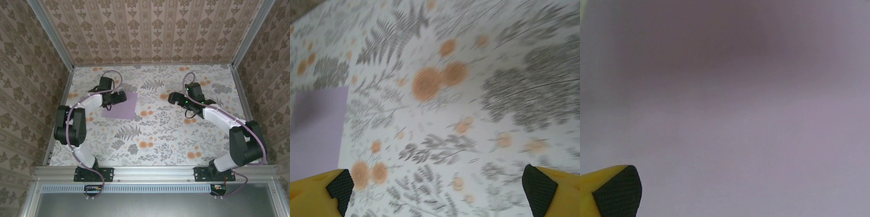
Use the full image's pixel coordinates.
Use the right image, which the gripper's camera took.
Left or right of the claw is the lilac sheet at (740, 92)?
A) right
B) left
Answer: B
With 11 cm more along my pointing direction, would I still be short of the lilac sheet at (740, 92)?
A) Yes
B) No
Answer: B
